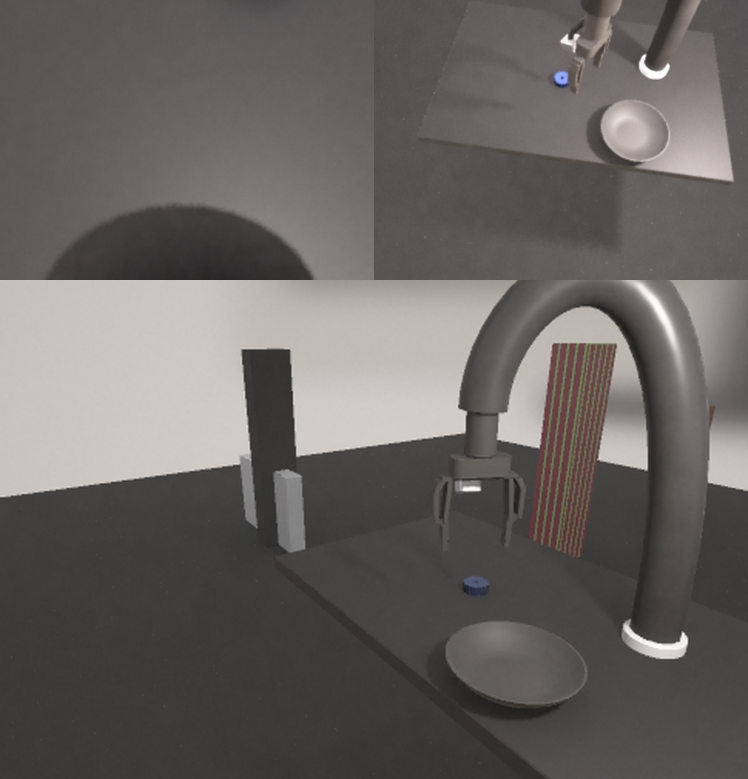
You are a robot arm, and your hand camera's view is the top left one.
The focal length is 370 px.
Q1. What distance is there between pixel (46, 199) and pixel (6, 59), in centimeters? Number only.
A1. 8.1

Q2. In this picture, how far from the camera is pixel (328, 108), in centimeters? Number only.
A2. 21.2

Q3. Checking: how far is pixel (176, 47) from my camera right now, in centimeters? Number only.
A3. 20.3

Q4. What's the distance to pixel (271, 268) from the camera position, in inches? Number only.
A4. 9.3

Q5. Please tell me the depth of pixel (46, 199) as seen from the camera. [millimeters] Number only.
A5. 222

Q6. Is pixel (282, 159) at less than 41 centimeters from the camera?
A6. yes

